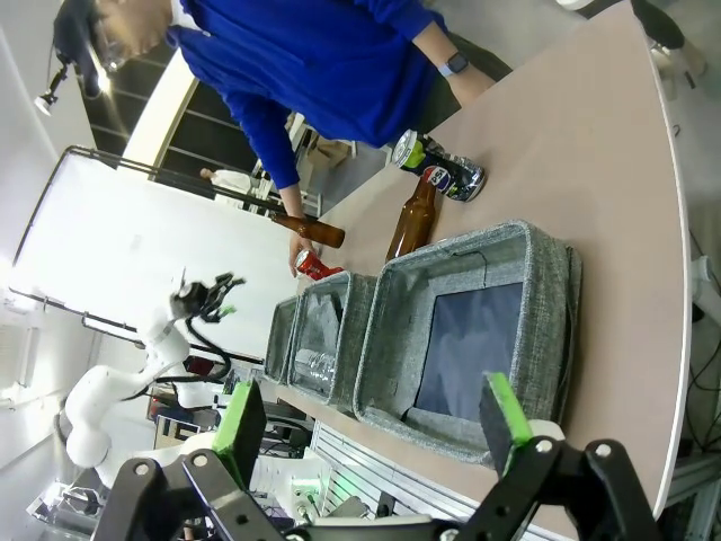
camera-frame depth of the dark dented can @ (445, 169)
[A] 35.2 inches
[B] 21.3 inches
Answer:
B
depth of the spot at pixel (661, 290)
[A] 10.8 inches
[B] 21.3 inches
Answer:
A
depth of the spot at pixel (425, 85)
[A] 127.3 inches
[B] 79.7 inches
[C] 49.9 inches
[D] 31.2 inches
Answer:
D
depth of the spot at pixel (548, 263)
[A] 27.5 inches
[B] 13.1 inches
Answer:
B
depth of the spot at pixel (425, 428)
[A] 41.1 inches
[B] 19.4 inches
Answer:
B
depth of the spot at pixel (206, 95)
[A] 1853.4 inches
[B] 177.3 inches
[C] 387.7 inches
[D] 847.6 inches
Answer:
B
